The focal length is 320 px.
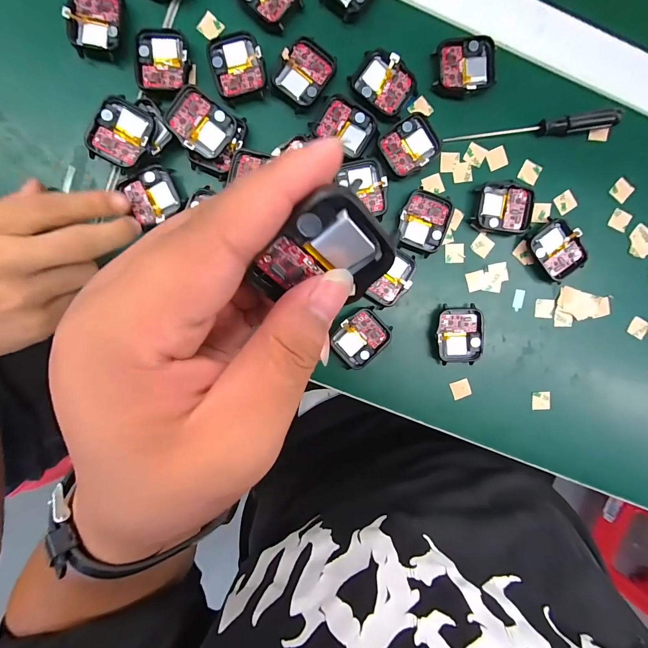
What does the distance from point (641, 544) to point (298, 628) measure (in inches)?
59.17

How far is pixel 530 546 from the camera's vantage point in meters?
0.239

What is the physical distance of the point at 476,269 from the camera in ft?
0.851

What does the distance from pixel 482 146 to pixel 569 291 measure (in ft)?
0.448

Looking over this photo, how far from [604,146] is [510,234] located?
10.1cm

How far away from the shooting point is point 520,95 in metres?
0.245

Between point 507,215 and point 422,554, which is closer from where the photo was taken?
point 422,554

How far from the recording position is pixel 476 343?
25.6cm

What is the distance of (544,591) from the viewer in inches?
8.52

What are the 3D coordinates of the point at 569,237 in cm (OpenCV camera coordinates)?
(19.4, -6.8, 25.2)

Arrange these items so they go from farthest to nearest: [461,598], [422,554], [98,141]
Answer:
[98,141]
[422,554]
[461,598]

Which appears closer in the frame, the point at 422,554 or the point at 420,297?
the point at 422,554

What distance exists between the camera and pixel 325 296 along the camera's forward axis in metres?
0.104

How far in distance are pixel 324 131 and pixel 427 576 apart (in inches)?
11.90

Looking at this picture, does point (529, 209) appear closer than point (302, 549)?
No

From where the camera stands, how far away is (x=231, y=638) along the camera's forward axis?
0.155 m

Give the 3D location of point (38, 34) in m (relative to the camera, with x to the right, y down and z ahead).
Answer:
(-0.215, -0.219, 0.241)

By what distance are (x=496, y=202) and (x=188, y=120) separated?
0.781 ft

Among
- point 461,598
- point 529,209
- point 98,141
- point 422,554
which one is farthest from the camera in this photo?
point 529,209

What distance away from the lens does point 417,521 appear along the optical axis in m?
0.224

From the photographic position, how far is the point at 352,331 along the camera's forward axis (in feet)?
0.835

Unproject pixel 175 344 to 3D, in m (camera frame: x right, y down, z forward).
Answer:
(-0.038, 0.005, 0.081)

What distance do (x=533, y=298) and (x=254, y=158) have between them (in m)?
0.247
